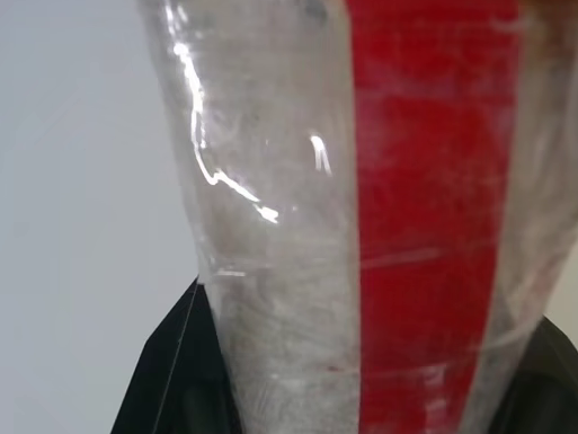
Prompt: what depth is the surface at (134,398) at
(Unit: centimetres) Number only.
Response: 6.3

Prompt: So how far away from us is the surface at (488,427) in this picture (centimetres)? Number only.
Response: 6.9

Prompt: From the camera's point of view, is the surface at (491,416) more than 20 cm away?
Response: No.

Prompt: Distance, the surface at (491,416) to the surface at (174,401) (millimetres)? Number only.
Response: 48

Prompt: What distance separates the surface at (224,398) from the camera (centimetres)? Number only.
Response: 6.6

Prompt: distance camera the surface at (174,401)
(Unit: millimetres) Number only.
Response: 63

